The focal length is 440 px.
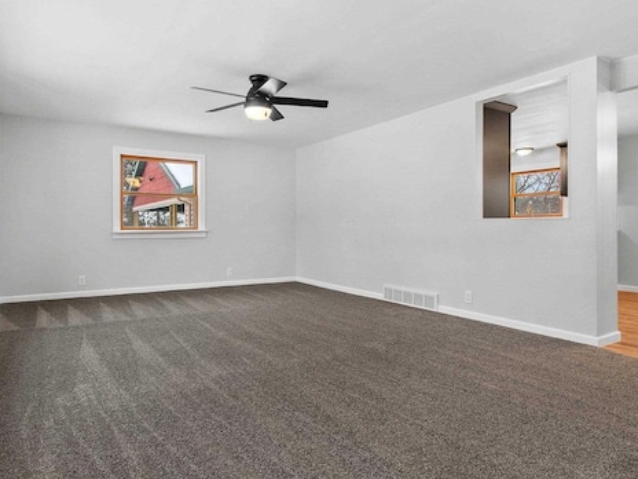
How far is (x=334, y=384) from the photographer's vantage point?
2814 millimetres

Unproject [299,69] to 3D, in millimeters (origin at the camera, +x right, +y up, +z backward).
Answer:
(-191, 1550, -3941)

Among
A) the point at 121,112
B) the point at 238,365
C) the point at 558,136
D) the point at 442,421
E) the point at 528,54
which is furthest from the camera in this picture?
the point at 558,136

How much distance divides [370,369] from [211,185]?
4.68 metres

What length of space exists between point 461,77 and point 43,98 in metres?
4.45

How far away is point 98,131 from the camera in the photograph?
5890mm

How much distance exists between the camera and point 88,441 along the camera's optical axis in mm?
1995

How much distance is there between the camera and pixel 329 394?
8.71 ft

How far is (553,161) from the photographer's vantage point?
27.0ft

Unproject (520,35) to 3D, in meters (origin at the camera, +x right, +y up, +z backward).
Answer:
(1.49, 1.53, -3.37)

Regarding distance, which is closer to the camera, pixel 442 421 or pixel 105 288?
pixel 442 421

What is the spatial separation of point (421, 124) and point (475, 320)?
237 centimetres

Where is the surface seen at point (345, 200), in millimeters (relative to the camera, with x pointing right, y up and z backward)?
(388, 601, -6676)

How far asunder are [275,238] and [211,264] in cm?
128

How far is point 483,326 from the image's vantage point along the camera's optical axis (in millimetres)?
4505

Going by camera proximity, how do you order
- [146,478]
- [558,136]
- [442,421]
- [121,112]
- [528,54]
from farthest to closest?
1. [558,136]
2. [121,112]
3. [528,54]
4. [442,421]
5. [146,478]

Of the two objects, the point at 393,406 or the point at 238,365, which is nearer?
the point at 393,406

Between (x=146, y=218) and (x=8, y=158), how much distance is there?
1930 millimetres

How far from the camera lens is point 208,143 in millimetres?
6839

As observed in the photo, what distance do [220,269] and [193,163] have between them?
5.79ft

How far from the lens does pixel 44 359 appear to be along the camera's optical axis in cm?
314

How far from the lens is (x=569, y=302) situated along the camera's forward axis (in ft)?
13.4

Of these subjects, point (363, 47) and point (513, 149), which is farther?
point (513, 149)
